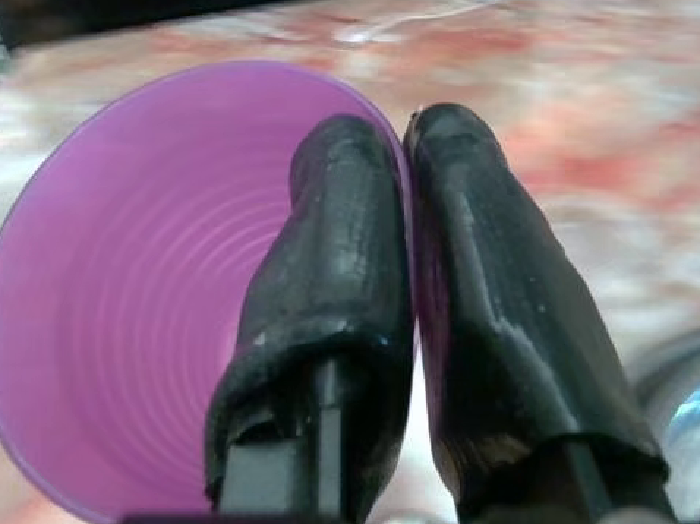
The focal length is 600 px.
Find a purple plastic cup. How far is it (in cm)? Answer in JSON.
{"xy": [132, 246], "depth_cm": 12.3}
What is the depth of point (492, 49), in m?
0.544
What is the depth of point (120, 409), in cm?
10.9
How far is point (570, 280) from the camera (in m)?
0.070
